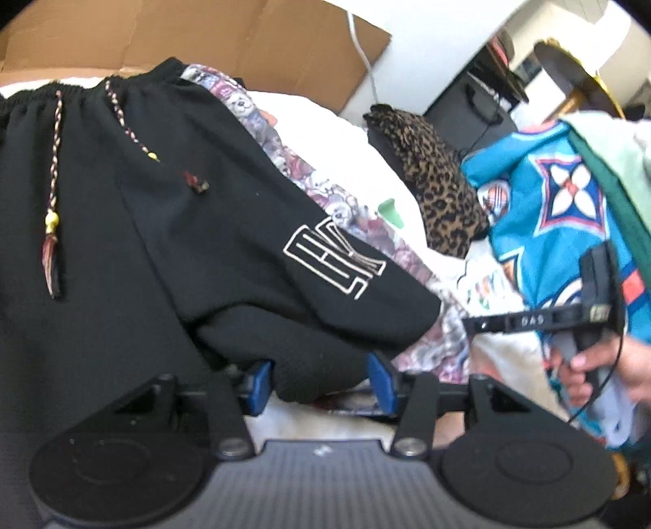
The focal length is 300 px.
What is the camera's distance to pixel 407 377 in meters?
0.100

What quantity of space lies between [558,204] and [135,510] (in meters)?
0.567

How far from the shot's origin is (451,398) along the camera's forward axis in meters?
0.087

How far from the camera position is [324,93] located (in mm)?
475

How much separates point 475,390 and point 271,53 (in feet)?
1.758

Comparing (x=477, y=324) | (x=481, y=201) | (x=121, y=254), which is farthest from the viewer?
(x=481, y=201)

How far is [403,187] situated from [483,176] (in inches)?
9.63

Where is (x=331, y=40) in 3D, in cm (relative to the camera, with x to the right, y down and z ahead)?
(1.5, -41.3, 38.2)

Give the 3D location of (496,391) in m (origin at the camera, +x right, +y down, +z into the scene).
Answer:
(0.056, 0.034, 0.081)

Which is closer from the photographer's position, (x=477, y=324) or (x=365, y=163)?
(x=477, y=324)

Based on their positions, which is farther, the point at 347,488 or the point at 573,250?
the point at 573,250

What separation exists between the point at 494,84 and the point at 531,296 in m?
0.725

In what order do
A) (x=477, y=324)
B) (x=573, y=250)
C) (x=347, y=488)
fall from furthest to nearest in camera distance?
(x=573, y=250) → (x=477, y=324) → (x=347, y=488)

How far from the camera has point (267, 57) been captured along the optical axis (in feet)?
1.291

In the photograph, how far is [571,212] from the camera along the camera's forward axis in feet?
1.159

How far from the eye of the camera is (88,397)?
0.381 ft

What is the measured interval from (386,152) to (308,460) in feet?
1.513

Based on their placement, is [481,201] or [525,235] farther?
[481,201]

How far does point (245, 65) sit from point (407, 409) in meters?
0.539

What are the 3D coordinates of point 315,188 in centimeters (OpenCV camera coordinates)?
(-0.8, -9.6, 28.9)

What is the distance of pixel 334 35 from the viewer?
1.231ft

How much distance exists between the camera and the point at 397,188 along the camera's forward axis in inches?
15.43

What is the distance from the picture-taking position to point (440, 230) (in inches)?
14.60
